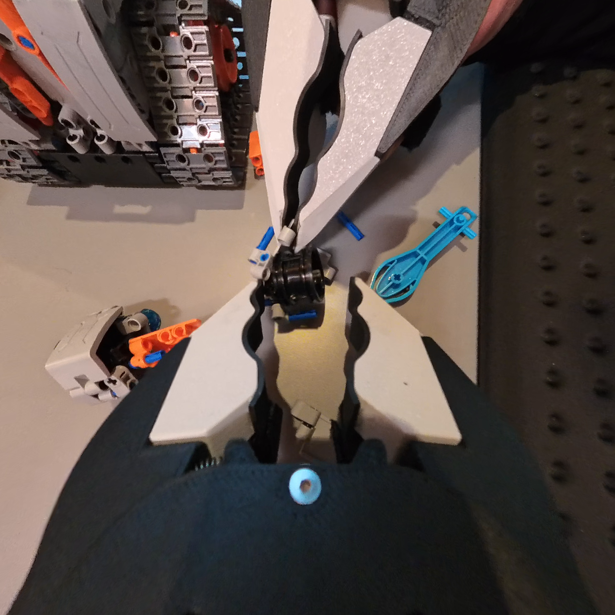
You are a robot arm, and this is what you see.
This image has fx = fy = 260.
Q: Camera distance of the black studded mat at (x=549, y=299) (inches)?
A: 5.6 inches
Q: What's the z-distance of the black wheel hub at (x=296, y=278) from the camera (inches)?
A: 5.1 inches
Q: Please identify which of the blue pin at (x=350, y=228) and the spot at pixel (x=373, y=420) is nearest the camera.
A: the spot at pixel (x=373, y=420)
